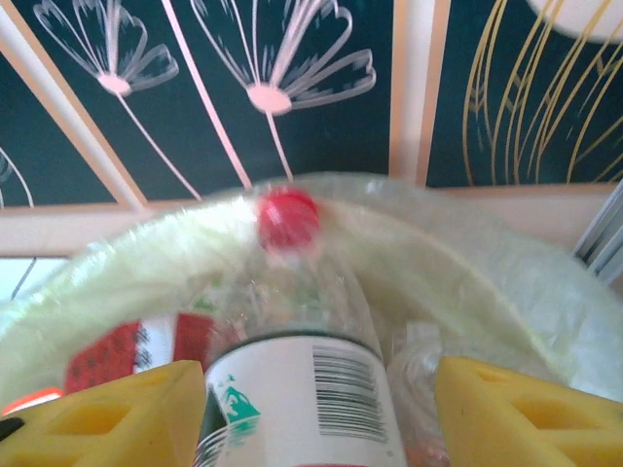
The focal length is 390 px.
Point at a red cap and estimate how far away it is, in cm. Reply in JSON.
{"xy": [288, 224], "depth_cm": 19.5}
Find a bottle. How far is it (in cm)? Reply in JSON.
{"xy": [299, 398], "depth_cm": 12.0}
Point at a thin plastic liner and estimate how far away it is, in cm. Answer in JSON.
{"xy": [429, 258], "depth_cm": 18.4}
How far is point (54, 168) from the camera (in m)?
0.464
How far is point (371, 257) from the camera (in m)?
0.205
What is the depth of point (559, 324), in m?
0.154
